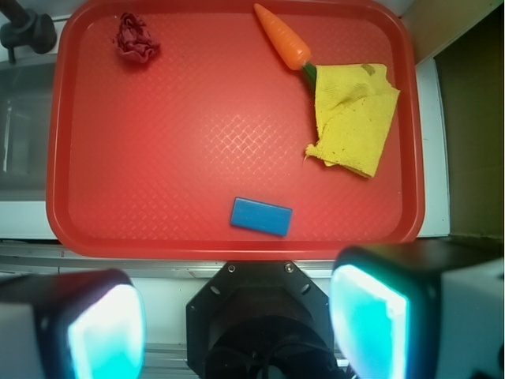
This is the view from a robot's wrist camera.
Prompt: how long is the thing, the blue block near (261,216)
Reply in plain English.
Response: I'd put the blue block near (261,216) at 0.062 metres.

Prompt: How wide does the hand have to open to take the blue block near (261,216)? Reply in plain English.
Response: Best guess: 0.030 metres.

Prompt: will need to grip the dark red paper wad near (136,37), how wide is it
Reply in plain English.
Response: It measures about 0.037 metres.

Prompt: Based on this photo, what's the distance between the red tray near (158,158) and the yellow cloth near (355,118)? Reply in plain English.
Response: About 0.221 metres, straight-line.

